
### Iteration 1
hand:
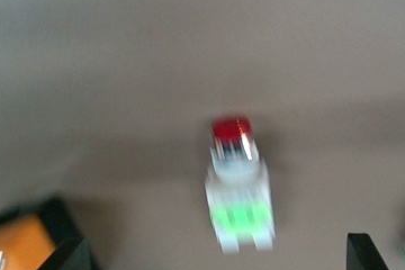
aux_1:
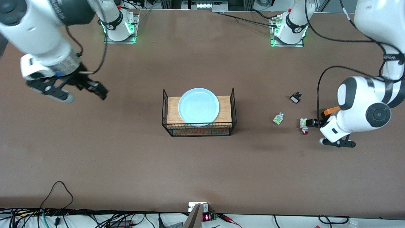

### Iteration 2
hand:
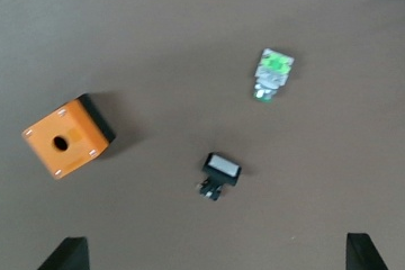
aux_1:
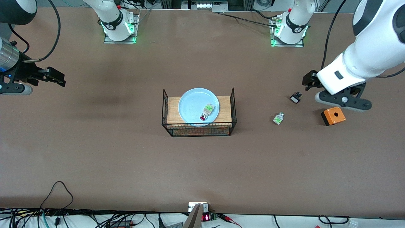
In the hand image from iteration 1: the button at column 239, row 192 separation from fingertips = 10 cm
